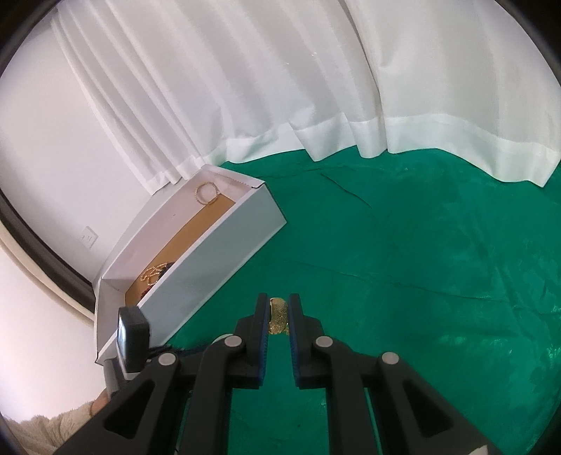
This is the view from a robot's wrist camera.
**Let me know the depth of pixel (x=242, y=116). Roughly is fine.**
0.55 meters

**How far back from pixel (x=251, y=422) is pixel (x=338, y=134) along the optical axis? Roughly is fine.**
0.26 meters

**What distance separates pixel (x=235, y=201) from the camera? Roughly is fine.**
0.53 meters

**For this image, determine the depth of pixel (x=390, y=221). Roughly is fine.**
0.31 meters

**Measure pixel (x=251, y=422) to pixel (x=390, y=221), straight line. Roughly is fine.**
0.36 meters

